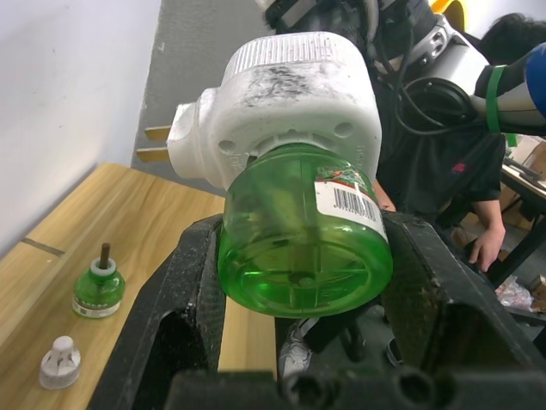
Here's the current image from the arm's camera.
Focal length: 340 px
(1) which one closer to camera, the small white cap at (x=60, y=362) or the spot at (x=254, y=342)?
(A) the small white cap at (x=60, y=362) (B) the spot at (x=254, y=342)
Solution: (A) the small white cap at (x=60, y=362)
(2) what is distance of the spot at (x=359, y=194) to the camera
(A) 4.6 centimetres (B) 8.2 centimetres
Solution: (B) 8.2 centimetres
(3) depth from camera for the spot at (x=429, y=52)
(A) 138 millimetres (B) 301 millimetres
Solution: (B) 301 millimetres
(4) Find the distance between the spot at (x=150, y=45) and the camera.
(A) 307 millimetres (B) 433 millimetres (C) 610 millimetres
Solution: (C) 610 millimetres
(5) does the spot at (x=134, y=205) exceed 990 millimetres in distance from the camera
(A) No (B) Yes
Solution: (A) No
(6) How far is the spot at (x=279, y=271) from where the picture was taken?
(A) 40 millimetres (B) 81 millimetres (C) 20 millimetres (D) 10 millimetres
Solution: (B) 81 millimetres
